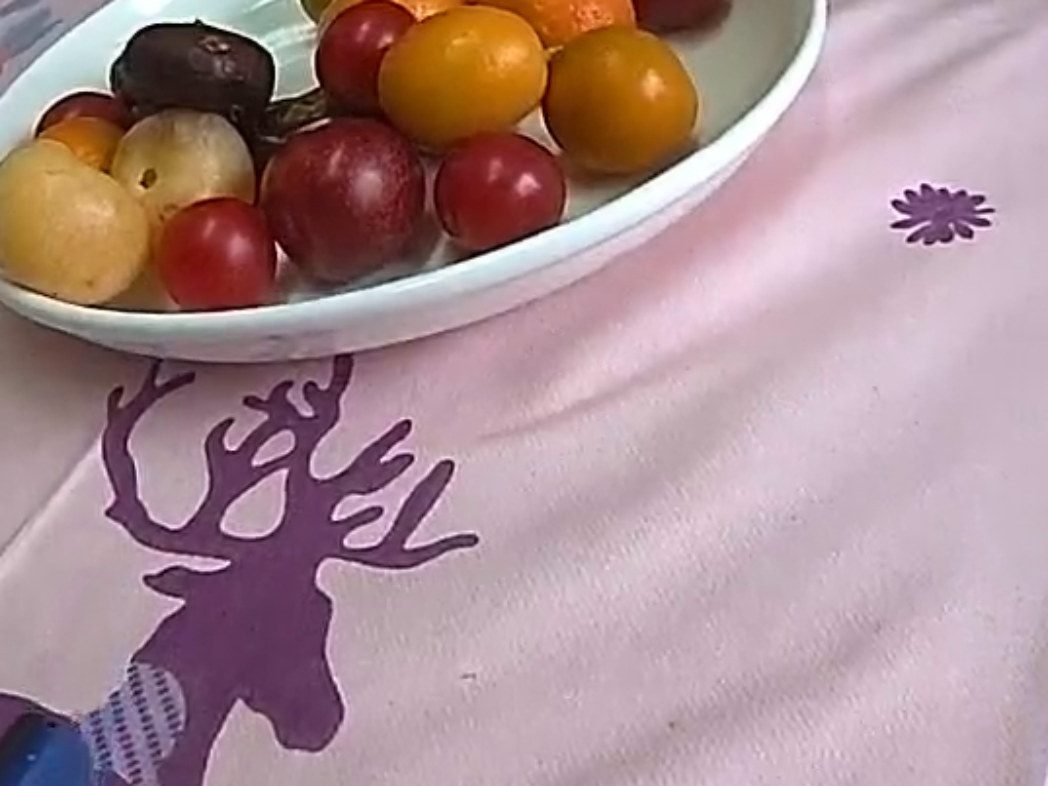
To put the pale yellow fruit at (65, 231) dead centre, is aiming the camera a bit more to the right the correct fix?
Answer:
no
After a left-right flip of the image, is the pale yellow fruit at (65, 231) to the left or right of the orange fruit at (467, 73)?
Answer:
right
